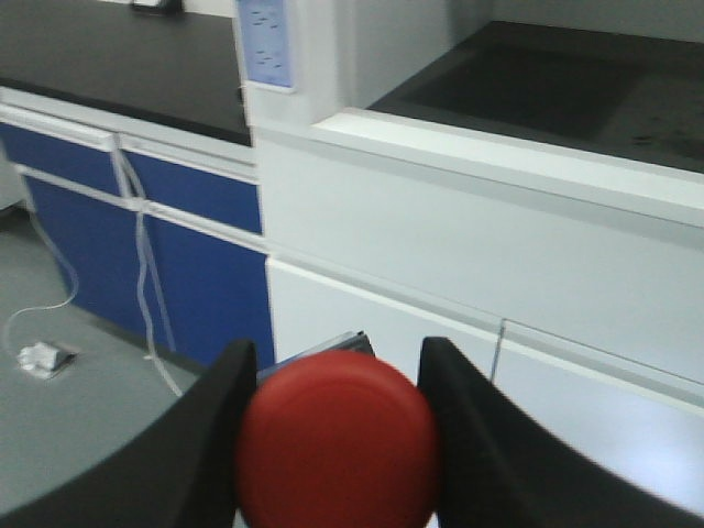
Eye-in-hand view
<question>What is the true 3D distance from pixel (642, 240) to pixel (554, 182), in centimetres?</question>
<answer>10.2 centimetres.</answer>
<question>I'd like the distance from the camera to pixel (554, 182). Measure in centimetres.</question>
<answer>54.8 centimetres.</answer>
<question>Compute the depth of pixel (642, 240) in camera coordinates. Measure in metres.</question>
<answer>0.540 metres.</answer>
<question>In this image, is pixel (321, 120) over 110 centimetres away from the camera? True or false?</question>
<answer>False.</answer>
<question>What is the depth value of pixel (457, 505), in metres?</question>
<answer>0.092 metres.</answer>
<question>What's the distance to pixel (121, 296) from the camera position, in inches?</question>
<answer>54.7 inches.</answer>
